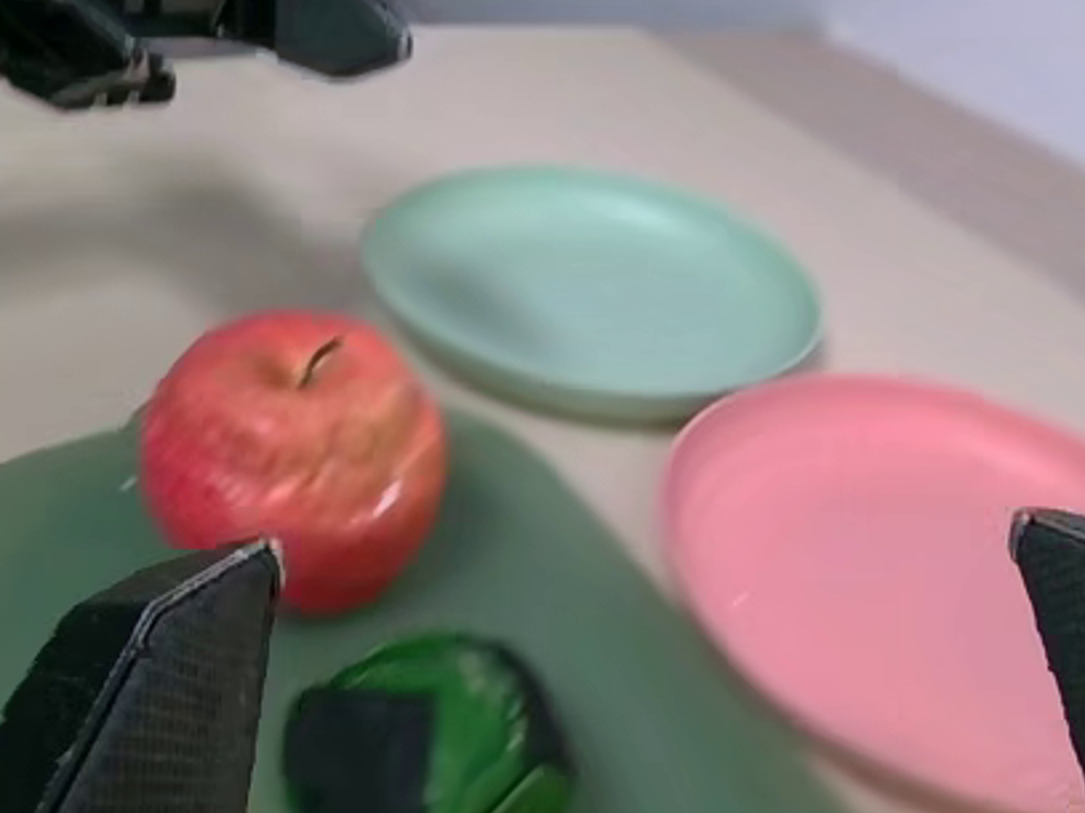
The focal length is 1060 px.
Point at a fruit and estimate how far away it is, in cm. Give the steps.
Position in the image: (294, 433)
Edges: (165, 378), (433, 521)
Size in the image = √((433 − 165)² + (521 − 378)²) = 304 px
Real size ≈ 7.5 cm
Distance = focal length × real size / size in the image = 1060 × 7.5 / 304 = 26.2 cm
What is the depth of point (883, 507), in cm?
36.5
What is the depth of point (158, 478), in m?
0.255
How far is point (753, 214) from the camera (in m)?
0.567
